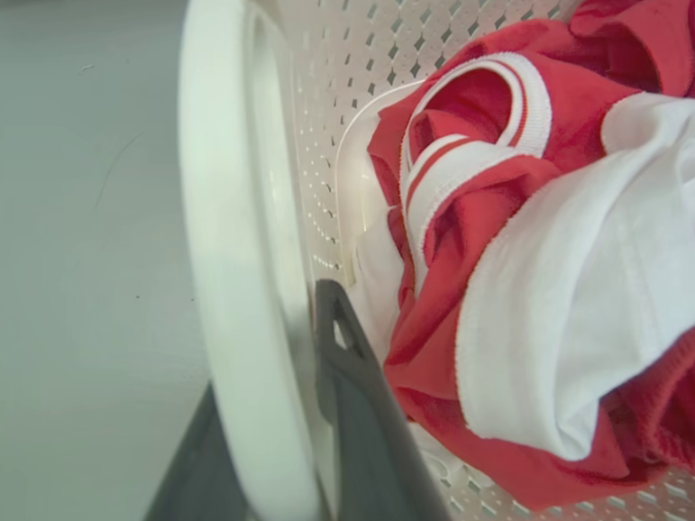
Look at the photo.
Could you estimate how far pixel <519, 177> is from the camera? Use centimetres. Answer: 13.0 centimetres
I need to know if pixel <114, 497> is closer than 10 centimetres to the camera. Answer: No
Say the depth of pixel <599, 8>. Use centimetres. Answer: 17.7 centimetres
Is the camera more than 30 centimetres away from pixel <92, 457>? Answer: No
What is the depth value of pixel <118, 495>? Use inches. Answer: 8.1 inches
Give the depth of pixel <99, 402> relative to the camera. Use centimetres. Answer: 20.9 centimetres
